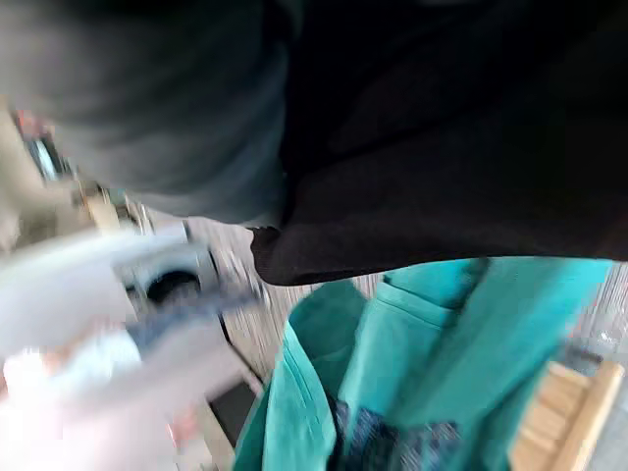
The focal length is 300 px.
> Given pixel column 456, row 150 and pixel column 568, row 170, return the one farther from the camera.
pixel column 456, row 150
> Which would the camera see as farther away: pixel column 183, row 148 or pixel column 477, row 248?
pixel column 477, row 248
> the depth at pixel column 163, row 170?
approx. 7.6 cm
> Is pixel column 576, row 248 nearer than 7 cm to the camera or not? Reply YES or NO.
NO
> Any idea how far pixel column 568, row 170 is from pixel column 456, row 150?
approx. 3.5 cm
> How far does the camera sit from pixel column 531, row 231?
approx. 9.2 cm
